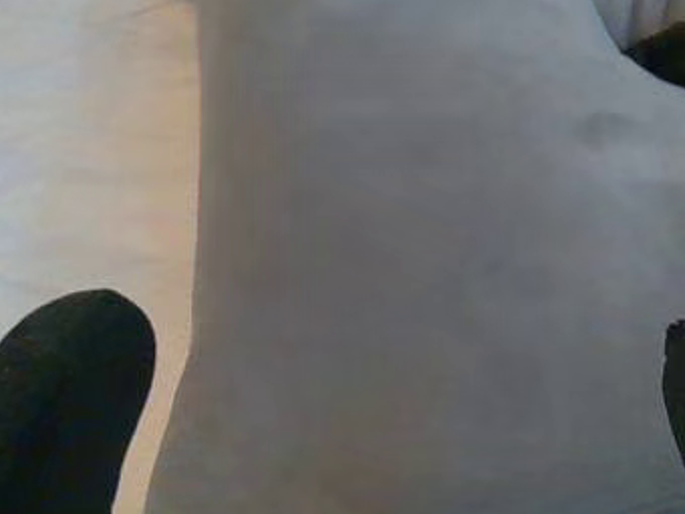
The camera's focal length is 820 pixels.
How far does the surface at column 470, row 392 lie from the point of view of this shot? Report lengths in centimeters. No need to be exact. Somewhere near 19 cm.
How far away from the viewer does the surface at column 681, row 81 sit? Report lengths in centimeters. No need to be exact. About 29 cm.
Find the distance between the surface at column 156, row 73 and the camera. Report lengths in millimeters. Close to 459 mm.
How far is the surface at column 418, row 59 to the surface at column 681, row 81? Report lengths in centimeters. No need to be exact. Close to 11 cm.
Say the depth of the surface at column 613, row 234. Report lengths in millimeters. It's about 202 mm away.
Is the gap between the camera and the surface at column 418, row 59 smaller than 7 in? no
